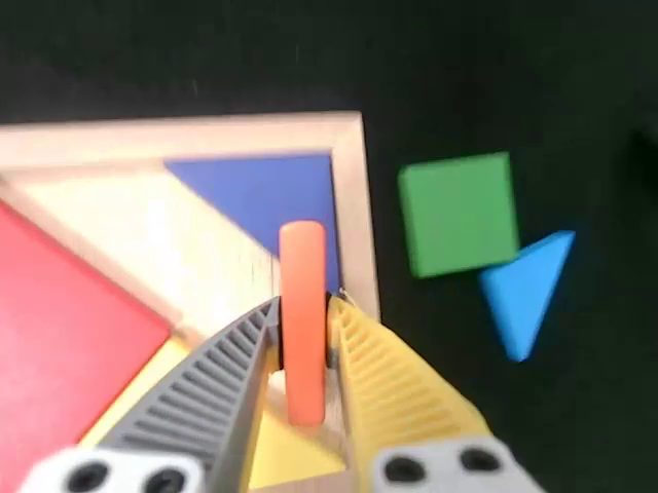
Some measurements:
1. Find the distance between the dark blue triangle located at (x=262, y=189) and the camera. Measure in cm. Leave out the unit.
14.4
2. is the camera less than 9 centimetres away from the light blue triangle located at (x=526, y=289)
no
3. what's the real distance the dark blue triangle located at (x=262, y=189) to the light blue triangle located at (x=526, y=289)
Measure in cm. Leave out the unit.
9.5
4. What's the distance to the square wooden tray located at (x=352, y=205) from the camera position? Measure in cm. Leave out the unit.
14.9
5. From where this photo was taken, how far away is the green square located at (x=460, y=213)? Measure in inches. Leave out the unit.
5.9
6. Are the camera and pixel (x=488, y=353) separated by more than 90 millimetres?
yes
